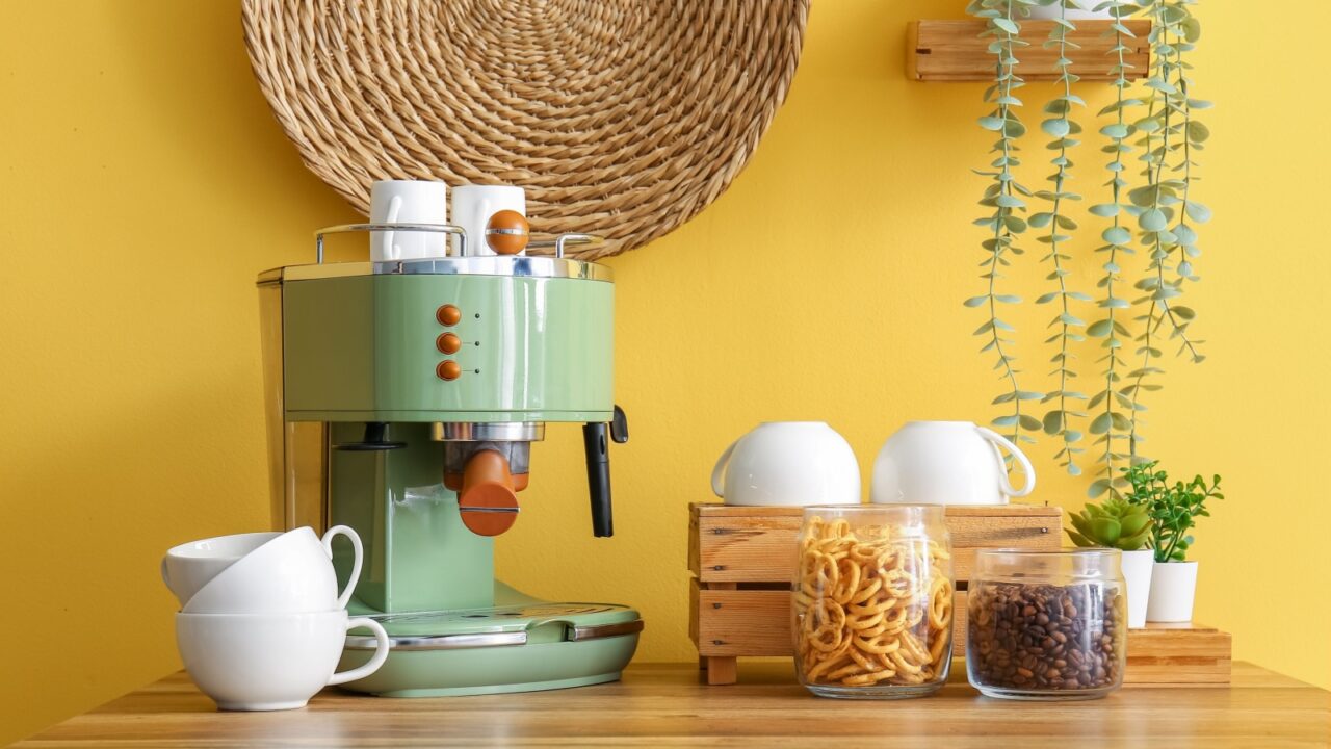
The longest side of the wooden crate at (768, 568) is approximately 0.4 m.
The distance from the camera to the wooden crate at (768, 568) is 1.5 m.
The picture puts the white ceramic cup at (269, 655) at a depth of 1.4 m.
